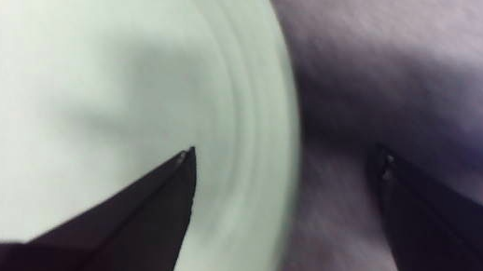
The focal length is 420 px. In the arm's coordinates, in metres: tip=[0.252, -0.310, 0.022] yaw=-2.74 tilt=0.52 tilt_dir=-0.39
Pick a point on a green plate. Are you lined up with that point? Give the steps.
Green plate: pixel (133, 49)
Going straight down, the gripper lands at: (290, 156)
Error right in the picture ≈ -0.062 m
Error up in the picture ≈ 0.036 m
Picture right, in the arm's axes = (cos(yaw), sin(yaw)) = (cos(-2.74), sin(-2.74)) = (-0.920, -0.391)
Picture up, in the arm's axes = (-sin(yaw), cos(yaw)) = (0.391, -0.920)
Move = error right × picture right + error up × picture up = -0.062 × (-0.920, -0.391) + 0.036 × (0.391, -0.920) = (0.071, -0.009) m
Goal = tip + move = (0.252, -0.310) + (0.071, -0.009) = (0.323, -0.319) m
Distance to move = √(0.071² + (-0.009)²) = 0.072 m
Lined up (within 0.02 m)? 0.072 ≥ 0.02, so no
